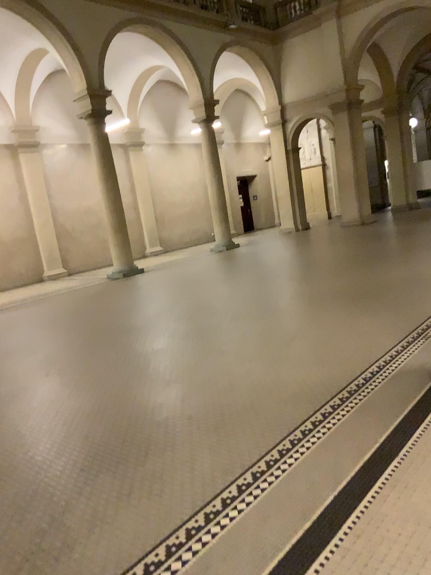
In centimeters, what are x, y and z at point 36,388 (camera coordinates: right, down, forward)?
(-170, 102, 453)

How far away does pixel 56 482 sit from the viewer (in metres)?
2.78

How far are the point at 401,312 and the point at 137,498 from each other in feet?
11.4

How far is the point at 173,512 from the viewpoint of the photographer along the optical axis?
2314 mm

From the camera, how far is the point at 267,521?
7.00 feet

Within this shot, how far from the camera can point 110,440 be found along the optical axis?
127 inches

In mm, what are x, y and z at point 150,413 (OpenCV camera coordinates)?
(-477, 982, 3553)

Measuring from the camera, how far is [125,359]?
498cm

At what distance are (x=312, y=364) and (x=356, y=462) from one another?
159cm

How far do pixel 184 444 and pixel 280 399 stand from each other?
0.81 meters

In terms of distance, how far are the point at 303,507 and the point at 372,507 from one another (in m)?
0.30

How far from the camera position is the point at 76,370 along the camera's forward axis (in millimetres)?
4883

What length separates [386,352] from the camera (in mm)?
3924

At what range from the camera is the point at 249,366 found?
4.22m

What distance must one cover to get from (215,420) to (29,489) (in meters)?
1.21

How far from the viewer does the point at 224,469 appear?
8.57 ft

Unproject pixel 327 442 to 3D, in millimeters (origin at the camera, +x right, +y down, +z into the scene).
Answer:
(650, 925, 2740)

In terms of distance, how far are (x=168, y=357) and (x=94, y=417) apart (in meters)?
1.30
